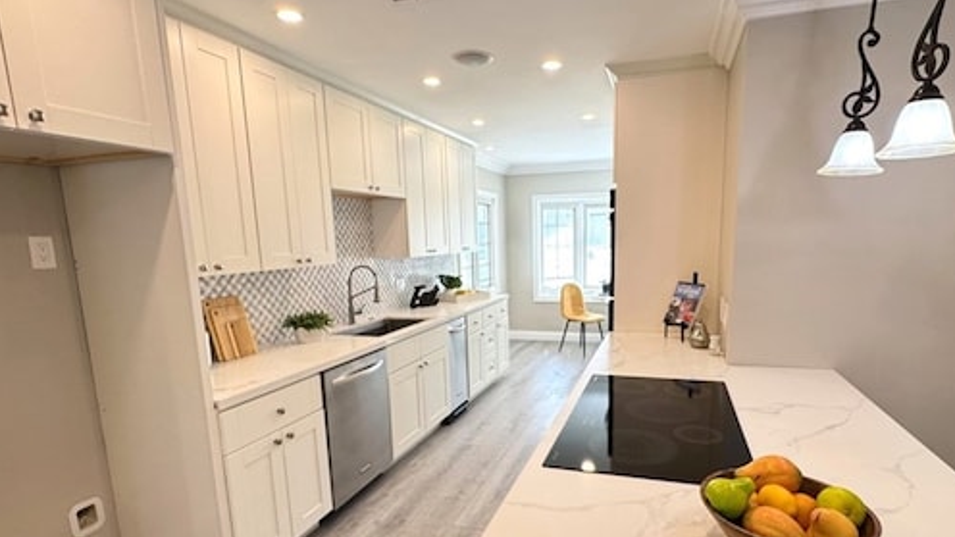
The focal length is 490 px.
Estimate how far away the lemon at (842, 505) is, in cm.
85.4
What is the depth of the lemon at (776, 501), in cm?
89.5
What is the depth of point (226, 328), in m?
2.54
